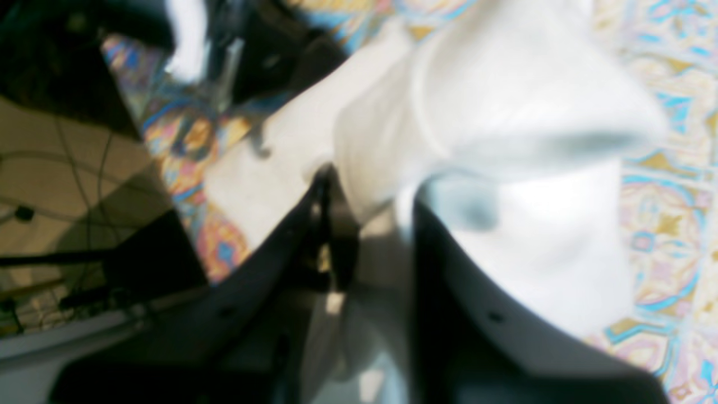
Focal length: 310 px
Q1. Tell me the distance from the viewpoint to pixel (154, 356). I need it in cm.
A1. 4.6

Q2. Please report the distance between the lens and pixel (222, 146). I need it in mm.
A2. 268

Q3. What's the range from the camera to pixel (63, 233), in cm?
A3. 115.5

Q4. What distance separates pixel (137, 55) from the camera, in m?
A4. 0.294

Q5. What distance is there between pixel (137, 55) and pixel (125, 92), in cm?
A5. 3.7

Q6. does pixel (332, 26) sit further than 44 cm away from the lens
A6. No.

